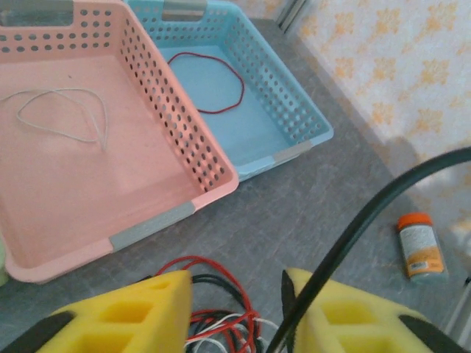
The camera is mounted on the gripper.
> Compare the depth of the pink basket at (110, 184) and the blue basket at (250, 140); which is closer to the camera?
the pink basket
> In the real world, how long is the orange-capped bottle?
110 millimetres
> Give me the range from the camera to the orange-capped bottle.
467 millimetres
